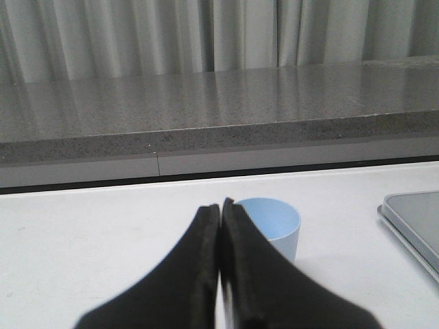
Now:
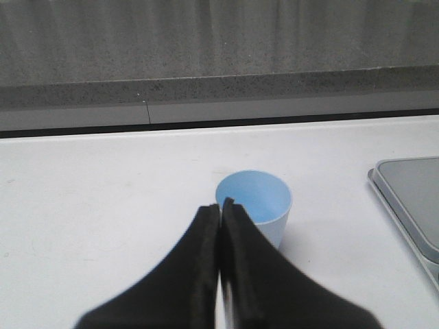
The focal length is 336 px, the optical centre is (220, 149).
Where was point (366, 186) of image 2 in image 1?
[378, 223]
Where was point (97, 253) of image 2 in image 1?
[102, 292]
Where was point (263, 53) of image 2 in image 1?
[265, 108]
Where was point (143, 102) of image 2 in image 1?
[154, 153]
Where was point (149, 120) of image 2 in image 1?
[159, 173]
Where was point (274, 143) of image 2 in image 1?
[282, 188]
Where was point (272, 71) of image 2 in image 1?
[275, 120]
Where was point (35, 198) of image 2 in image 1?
[43, 243]
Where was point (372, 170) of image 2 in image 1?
[381, 205]
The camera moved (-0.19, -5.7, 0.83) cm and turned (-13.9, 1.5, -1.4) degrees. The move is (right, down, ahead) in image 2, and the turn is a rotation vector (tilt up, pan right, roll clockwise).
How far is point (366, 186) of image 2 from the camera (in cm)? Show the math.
Same point in image 1: (378, 223)
Lens distortion: small
Corrected for the turn = (378, 223) rotated by (13.9, -1.5, 1.4) degrees = (363, 144)
Parallax in y = 144 - 186 = -42 px
Pixels from centre = 144 - 149 = -5 px
Depth = (focal length * move down - pixels from centre * move ahead) / parallax = (336 * (-5.7) - (-5) * 0.83) / (-42) = (-1915.2 - (-4.15)) / (-42) = -1911.05 / (-42) = 45.5 cm
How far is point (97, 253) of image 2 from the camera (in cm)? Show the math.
Same point in image 1: (102, 292)
Lens distortion: small
Corrected for the turn = (102, 292) rotated by (13.9, -1.5, 1.4) degrees = (98, 201)
Parallax in y = 201 - 253 = -52 px
Pixels from centre = 201 - 149 = 52 px
Depth = (focal length * move down - pixels from centre * move ahead) / parallax = (336 * (-5.7) - 52 * 0.83) / (-52) = (-1915.2 - 43.16) / (-52) = -1958.36 / (-52) = 37.7 cm
